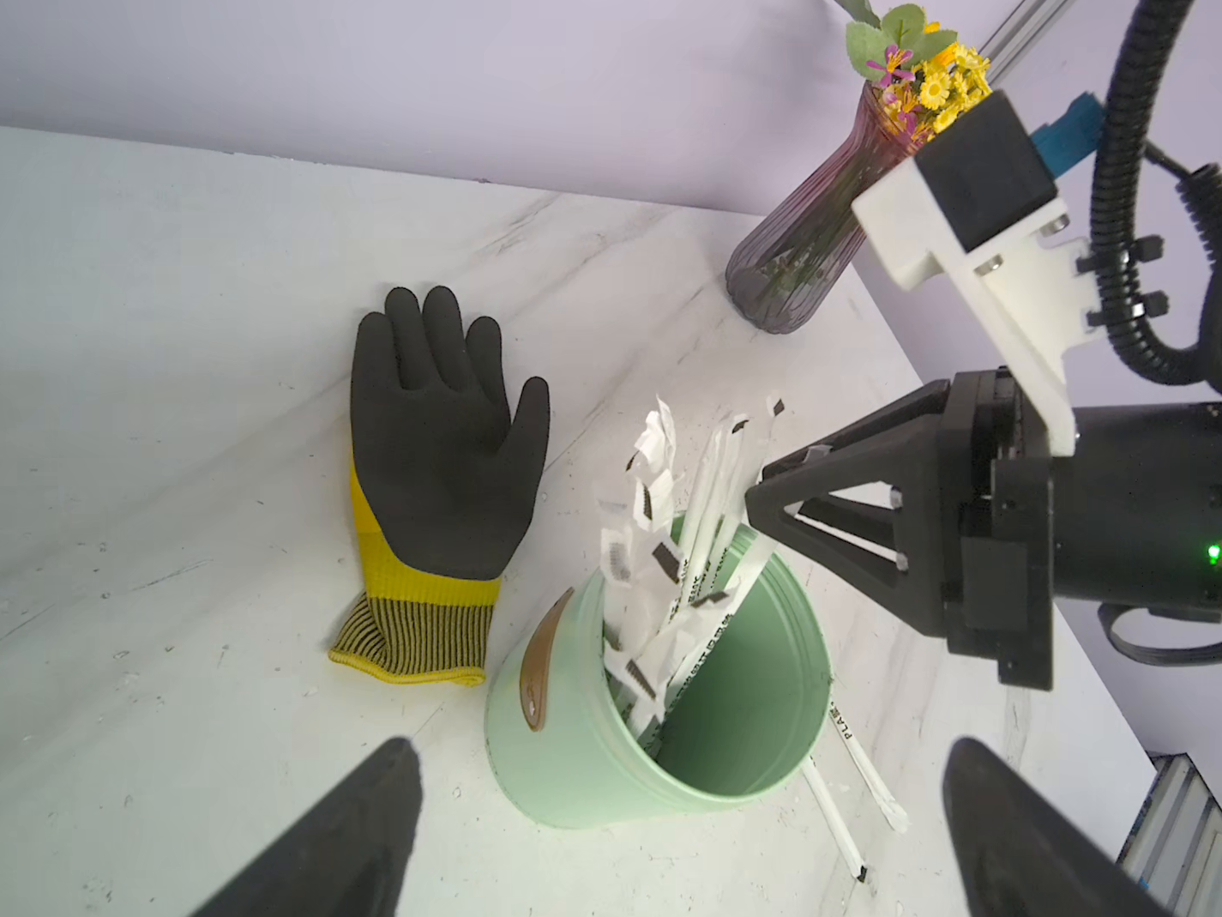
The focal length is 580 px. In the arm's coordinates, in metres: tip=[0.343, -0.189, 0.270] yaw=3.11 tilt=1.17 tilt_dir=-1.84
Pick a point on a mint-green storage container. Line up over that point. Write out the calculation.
Mint-green storage container: at (576, 738)
Where the gripper would land: (427, 859)
Offset right in the image ~ 0.024 m
Offset up in the image ~ 0.030 m
Image right, in the arm's axes = (cos(yaw), sin(yaw)) = (cos(3.11), sin(3.11)) = (-1.000, 0.032)
Image up, in the arm's axes = (-sin(yaw), cos(yaw)) = (-0.032, -1.000)
Move = offset right * image right + offset up * image up = 0.024 * (-1.000, 0.032) + 0.030 * (-0.032, -1.000) = (-0.025, -0.029) m
Goal = tip + move = (0.343, -0.189) + (-0.025, -0.029) = (0.318, -0.218) m
Length of the move = sqrt((-0.025)**2 + (-0.029)**2) = 0.038 m
Lined up to begin with (within 0.02 m)? 0.038 >= 0.02, so no
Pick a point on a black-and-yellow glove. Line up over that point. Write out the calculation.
Black-and-yellow glove: at (441, 445)
Where the gripper would land: (427, 859)
Offset right in the image ~ -0.046 m, ignoring height (the point only appears right of the landing spot because of the viewpoint)
Offset up in the image ~ 0.193 m
Image right, in the arm's axes = (cos(yaw), sin(yaw)) = (cos(3.11), sin(3.11)) = (-1.000, 0.032)
Image up, in the arm's axes = (-sin(yaw), cos(yaw)) = (-0.032, -1.000)
Move = offset right * image right + offset up * image up = -0.046 * (-1.000, 0.032) + 0.193 * (-0.032, -1.000) = (0.040, -0.194) m
Goal = tip + move = (0.343, -0.189) + (0.040, -0.194) = (0.383, -0.383) m
Length of the move = sqrt(0.040**2 + (-0.194)**2) = 0.198 m
Lined up to begin with (within 0.02 m)? 0.198 >= 0.02, so no
